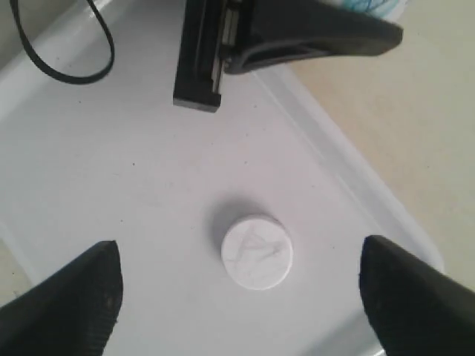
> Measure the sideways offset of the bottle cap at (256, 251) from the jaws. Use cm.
right 1.0 cm
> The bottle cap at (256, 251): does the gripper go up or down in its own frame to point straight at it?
down
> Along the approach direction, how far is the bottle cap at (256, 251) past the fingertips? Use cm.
7.2 cm
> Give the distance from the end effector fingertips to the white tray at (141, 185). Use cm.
11.7 cm
